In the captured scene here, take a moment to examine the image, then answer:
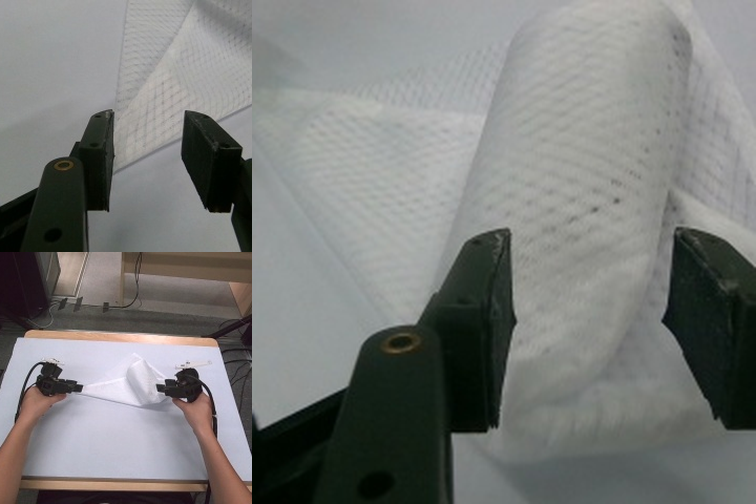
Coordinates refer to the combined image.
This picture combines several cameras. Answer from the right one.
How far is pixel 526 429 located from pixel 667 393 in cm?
4.6

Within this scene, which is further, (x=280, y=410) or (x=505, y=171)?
(x=280, y=410)

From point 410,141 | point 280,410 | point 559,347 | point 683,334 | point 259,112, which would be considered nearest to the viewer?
point 683,334

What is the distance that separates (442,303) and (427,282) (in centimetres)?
13.3

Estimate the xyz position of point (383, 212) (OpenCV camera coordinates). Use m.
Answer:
(-0.058, -0.019, 0.233)

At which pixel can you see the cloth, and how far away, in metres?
(574,135), 0.152 metres

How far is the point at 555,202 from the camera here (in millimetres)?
142

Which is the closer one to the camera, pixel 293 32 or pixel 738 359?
pixel 738 359

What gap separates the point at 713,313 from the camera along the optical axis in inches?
3.01

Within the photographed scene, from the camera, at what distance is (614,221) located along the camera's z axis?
0.140 metres

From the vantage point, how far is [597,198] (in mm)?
141

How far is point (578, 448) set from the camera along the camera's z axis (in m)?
0.147

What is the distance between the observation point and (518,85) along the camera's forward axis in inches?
6.69

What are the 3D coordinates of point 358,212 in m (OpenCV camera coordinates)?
(-0.071, -0.019, 0.238)

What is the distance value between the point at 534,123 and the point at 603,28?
4.9 centimetres

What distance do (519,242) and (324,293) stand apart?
117 millimetres

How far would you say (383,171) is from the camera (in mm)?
247

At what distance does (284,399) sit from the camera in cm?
19.9
